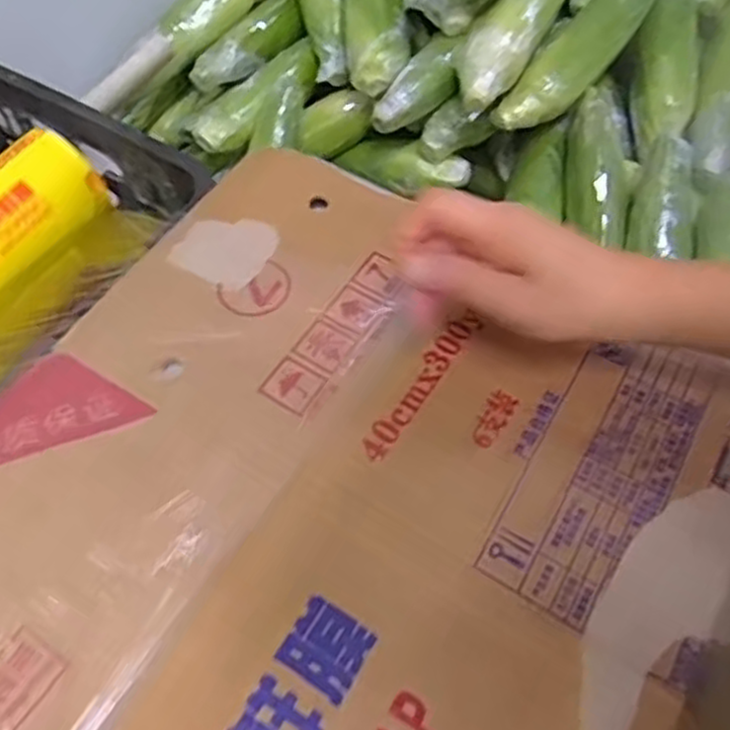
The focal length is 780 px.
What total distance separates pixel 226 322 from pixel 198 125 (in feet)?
1.43

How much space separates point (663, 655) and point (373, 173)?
23.09 inches

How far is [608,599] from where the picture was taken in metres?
0.37

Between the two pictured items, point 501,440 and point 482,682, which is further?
point 501,440

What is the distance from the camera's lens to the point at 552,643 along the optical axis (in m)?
0.36

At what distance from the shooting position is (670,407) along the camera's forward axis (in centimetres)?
42.9

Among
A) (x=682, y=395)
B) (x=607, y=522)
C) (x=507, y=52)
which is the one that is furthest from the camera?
(x=507, y=52)

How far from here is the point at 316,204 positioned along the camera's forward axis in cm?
50.4

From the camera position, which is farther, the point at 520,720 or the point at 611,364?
the point at 611,364

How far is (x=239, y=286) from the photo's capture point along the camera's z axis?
1.521 feet

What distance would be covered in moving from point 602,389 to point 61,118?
45.7 centimetres

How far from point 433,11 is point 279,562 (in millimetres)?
568

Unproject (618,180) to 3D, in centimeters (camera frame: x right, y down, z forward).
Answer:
(23.7, -17.5, 73.2)

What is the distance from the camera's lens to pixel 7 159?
57.5cm

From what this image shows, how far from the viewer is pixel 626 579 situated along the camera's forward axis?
1.241ft

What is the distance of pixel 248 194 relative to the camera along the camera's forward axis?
20.03 inches

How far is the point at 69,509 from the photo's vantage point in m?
0.39

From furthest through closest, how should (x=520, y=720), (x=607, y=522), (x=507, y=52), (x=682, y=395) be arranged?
(x=507, y=52) → (x=682, y=395) → (x=607, y=522) → (x=520, y=720)

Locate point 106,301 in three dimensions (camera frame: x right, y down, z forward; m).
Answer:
(-0.158, -0.039, 0.467)

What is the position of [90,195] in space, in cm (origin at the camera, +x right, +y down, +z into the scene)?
(-21.6, -13.4, 59.3)

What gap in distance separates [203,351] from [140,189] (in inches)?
9.26

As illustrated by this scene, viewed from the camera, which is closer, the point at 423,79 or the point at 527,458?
the point at 527,458

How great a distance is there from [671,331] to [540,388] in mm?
78
